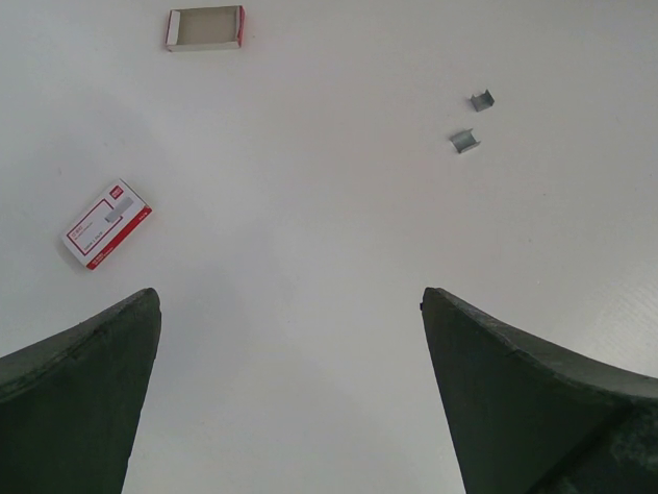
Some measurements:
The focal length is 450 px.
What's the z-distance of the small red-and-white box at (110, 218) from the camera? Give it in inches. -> The depth is 14.2 inches.
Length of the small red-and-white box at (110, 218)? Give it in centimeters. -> Maybe 6.9 centimeters.
